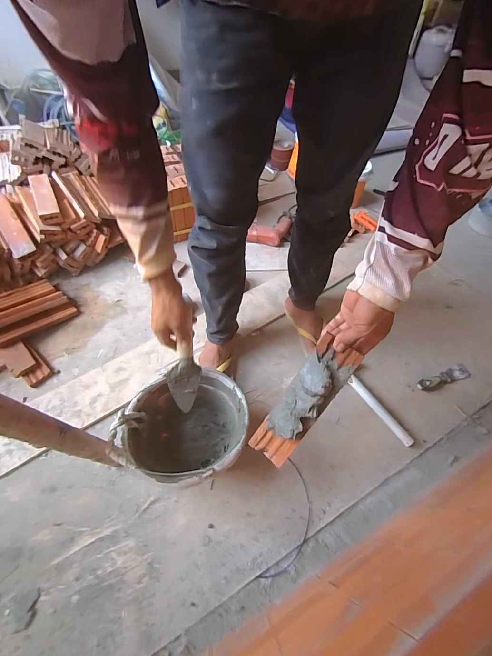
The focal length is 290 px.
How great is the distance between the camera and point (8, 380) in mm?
799

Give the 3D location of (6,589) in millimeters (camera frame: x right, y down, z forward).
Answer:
(-469, 512, 568)

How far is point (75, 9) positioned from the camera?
0.742 feet

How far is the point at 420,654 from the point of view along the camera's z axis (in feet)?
0.760

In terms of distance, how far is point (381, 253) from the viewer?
1.197 feet

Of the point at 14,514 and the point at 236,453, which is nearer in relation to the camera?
the point at 236,453

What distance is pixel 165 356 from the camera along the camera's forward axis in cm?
85.6

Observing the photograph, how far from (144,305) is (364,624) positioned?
0.852 m

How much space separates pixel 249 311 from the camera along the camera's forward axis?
966mm

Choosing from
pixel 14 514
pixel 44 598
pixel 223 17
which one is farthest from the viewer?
pixel 14 514

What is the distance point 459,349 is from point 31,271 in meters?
1.429

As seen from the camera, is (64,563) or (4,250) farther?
(4,250)

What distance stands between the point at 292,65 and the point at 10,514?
1.034 meters

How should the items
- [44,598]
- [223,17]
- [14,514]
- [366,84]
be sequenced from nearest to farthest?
[223,17]
[366,84]
[44,598]
[14,514]

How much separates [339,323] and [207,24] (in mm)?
451

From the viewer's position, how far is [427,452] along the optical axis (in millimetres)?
749

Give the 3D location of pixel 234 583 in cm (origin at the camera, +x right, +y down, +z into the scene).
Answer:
(-2.3, 51.6, 58.5)

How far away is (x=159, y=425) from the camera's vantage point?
27.16 inches

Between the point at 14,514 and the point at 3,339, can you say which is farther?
the point at 3,339

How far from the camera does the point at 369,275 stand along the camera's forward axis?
0.376 metres

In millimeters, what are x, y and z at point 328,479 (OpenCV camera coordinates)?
(200, 365, 700)

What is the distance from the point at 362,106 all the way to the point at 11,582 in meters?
1.099

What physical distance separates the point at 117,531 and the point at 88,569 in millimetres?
79
